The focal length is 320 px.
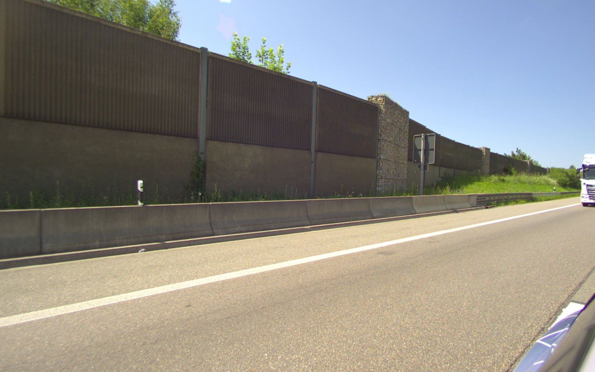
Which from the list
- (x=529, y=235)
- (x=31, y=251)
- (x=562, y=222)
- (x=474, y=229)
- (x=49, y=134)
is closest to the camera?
(x=31, y=251)

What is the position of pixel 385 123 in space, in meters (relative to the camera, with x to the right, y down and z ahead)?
(4.66, -3.19, 16.87)

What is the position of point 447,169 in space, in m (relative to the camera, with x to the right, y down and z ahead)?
(14.38, -1.59, 30.78)

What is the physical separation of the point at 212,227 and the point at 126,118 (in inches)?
151

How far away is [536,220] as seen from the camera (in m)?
13.3

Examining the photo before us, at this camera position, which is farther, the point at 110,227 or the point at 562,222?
the point at 562,222

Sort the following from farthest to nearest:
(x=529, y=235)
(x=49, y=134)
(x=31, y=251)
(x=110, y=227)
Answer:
(x=529, y=235), (x=49, y=134), (x=110, y=227), (x=31, y=251)

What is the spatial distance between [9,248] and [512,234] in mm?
12375

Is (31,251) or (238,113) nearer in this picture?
(31,251)

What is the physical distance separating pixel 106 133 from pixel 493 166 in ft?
154

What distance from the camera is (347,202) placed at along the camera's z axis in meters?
12.1

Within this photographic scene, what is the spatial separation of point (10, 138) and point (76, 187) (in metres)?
1.65

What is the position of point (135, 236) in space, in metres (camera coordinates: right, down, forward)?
(-3.61, 1.08, 7.03)

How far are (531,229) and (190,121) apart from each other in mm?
11594

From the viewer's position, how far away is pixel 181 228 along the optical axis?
7.75 m

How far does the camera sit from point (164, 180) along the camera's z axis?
934cm

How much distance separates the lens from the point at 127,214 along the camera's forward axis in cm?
706

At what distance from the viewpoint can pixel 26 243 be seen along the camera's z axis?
584 cm

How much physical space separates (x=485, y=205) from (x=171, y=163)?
1976 cm

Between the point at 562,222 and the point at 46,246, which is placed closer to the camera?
the point at 46,246

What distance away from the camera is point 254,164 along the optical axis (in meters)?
11.5

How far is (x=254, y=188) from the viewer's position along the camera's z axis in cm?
1157

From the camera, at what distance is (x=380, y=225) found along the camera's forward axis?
11288 millimetres
